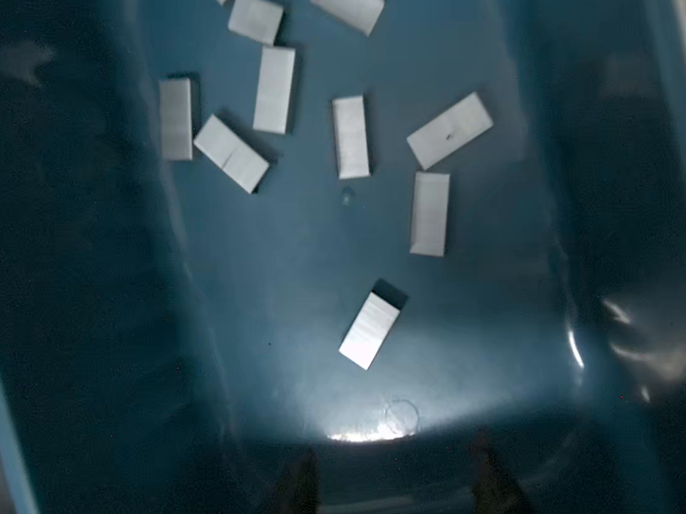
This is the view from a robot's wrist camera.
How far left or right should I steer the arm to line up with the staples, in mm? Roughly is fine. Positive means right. -14
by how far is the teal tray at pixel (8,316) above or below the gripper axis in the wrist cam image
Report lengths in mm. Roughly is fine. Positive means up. 21
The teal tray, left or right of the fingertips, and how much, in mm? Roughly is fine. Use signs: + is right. -95
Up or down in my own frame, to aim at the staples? up
